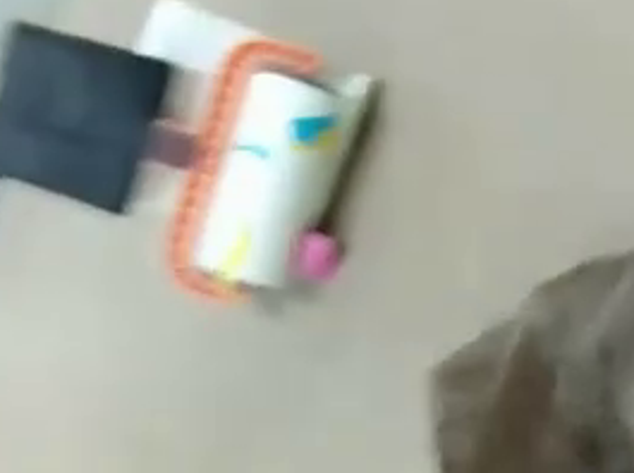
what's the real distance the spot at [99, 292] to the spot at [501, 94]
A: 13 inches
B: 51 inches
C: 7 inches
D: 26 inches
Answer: A
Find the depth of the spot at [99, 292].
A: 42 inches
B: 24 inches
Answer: B
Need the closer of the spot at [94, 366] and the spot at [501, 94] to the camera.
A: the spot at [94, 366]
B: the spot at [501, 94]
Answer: B
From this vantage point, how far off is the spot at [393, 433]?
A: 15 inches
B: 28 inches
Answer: A
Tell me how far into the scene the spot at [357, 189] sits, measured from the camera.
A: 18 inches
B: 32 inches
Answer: A
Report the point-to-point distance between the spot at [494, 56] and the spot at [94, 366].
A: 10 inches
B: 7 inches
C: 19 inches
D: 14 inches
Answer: D
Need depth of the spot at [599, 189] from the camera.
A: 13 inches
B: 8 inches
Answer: A
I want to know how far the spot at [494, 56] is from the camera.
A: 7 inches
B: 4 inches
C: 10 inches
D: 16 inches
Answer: D
